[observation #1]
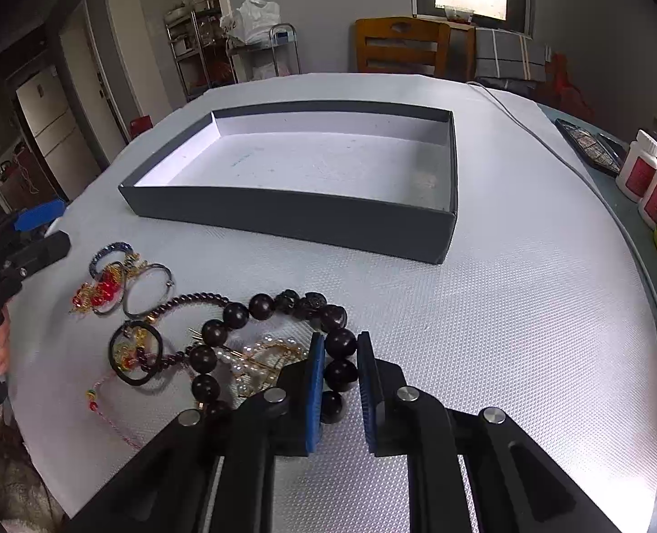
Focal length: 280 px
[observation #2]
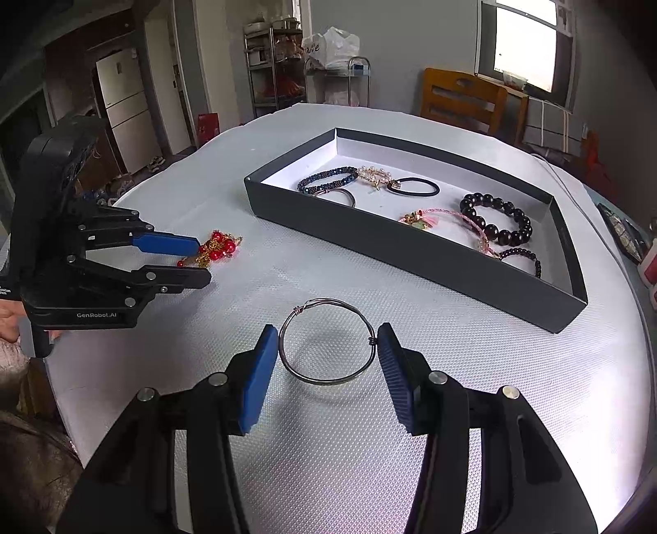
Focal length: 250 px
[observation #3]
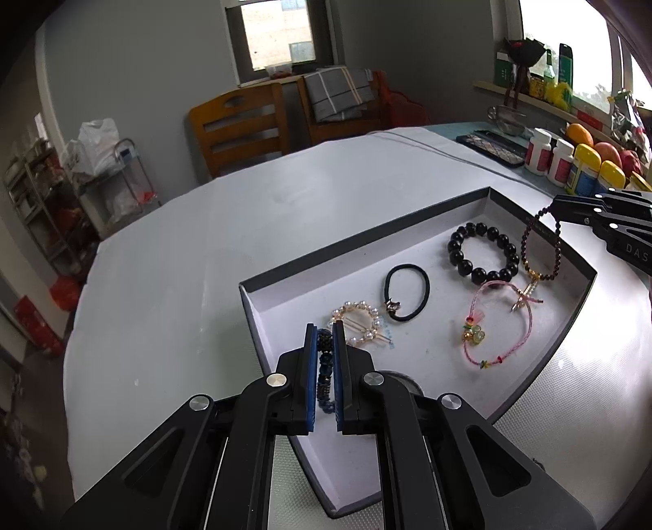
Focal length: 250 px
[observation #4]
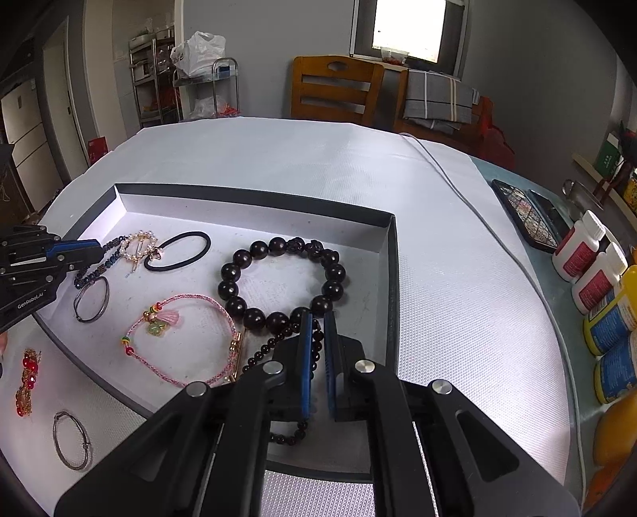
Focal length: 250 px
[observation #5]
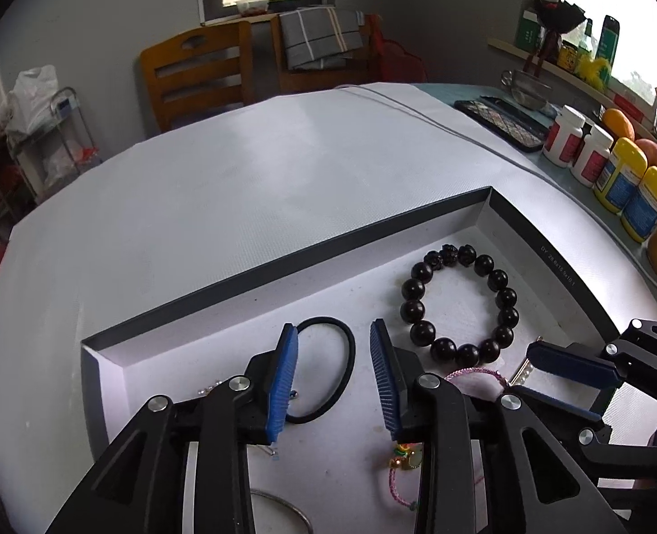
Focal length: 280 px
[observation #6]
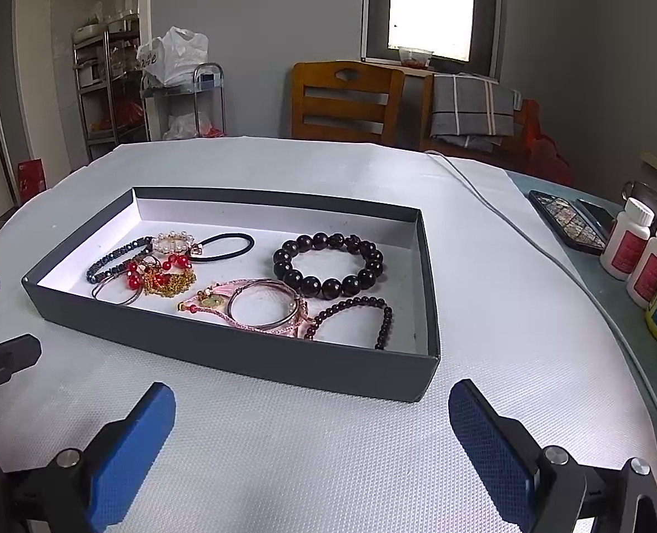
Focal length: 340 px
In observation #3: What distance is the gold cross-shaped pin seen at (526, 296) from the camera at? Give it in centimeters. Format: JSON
{"answer_cm": 17.3}

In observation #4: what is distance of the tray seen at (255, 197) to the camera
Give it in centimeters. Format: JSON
{"answer_cm": 18.8}

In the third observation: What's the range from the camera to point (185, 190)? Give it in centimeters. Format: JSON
{"answer_cm": 104.8}

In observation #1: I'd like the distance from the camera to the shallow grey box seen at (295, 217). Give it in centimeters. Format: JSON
{"answer_cm": 16.9}

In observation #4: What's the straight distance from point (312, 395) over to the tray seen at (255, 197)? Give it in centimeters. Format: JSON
{"answer_cm": 15.0}

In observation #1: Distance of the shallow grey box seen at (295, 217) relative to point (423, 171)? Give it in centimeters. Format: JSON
{"answer_cm": 12.5}

